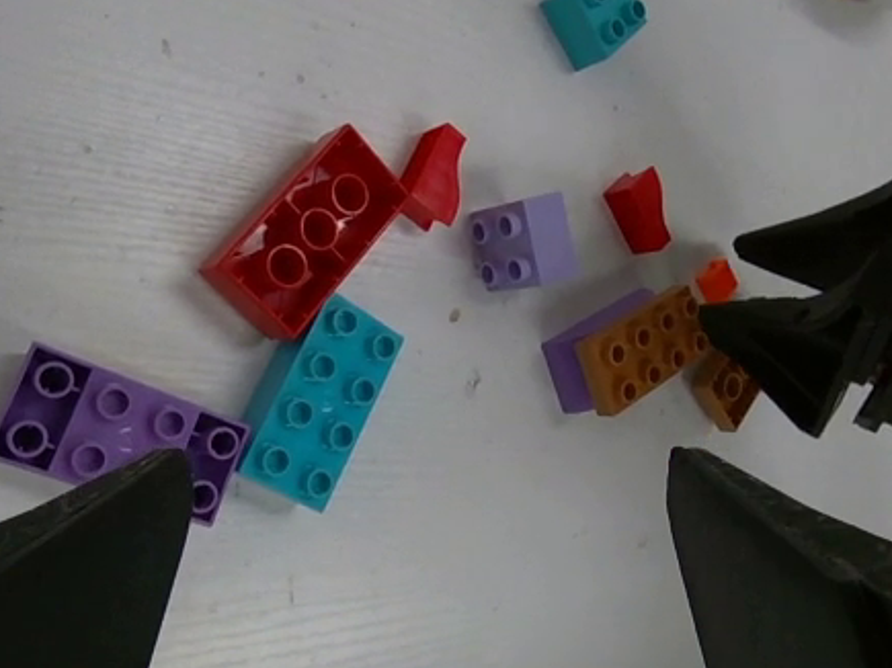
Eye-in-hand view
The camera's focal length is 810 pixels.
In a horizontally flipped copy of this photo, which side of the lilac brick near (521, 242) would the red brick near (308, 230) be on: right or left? Right.
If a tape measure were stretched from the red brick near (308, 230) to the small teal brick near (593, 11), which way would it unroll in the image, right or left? Right.
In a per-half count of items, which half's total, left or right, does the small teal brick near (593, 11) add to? Right.
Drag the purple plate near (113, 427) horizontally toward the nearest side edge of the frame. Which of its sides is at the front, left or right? Left.
